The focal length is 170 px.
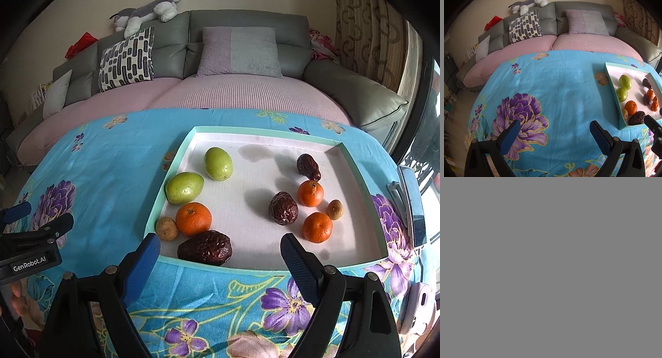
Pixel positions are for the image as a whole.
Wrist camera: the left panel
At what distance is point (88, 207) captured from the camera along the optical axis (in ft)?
0.702

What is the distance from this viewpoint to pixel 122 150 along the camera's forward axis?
1.008 ft

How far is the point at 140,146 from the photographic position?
312mm

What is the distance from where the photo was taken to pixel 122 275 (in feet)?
0.209

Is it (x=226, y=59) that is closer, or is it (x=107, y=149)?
(x=107, y=149)

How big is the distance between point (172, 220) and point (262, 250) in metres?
0.105

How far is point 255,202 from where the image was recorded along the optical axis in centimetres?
21.4

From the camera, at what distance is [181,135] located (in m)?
0.326

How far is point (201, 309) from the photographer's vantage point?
0.133 metres

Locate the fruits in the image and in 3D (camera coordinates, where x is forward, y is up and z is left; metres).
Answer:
(194, 219), at (0.168, -0.030, 0.025)

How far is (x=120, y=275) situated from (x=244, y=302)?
125 mm

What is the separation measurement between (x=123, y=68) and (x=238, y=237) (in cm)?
102.5

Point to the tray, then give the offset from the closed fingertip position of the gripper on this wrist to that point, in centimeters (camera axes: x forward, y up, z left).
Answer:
(358, 177), offset (7.8, 5.7, -22.8)

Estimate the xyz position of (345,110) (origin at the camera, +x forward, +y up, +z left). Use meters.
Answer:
(0.447, 0.294, -0.469)

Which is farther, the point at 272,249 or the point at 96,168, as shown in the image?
the point at 96,168

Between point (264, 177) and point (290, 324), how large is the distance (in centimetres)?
19.6

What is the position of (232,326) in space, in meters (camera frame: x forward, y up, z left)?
(0.122, -0.130, -0.013)

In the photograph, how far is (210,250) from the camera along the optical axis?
0.147m

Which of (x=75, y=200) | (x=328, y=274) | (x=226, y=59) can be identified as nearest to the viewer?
(x=328, y=274)
